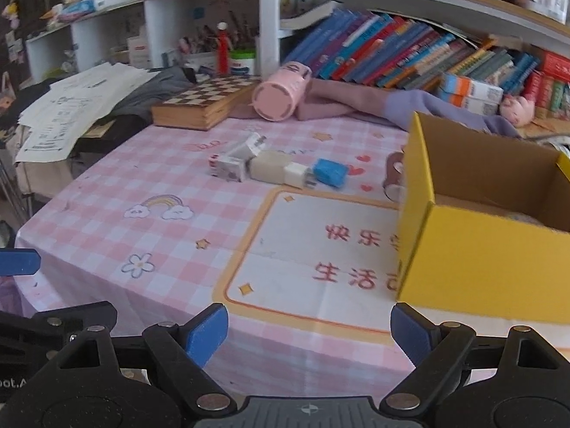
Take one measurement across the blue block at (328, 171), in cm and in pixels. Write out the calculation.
Physical span ≈ 5.0 cm
Edge pixels: (312, 166), (346, 178)
Span in pixels = √((346 - 312)² + (178 - 166)²) = 36 px
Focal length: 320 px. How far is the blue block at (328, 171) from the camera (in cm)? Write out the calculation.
Distance = focal length × physical span / span in pixels = 320 × 5.0 / 36 = 44.4 cm
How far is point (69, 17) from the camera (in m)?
0.722
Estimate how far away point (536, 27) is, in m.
0.523
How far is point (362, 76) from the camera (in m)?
0.732
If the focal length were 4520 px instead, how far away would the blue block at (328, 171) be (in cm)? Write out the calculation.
Distance = focal length × physical span / span in pixels = 4520 × 5.0 / 36 = 627.8 cm
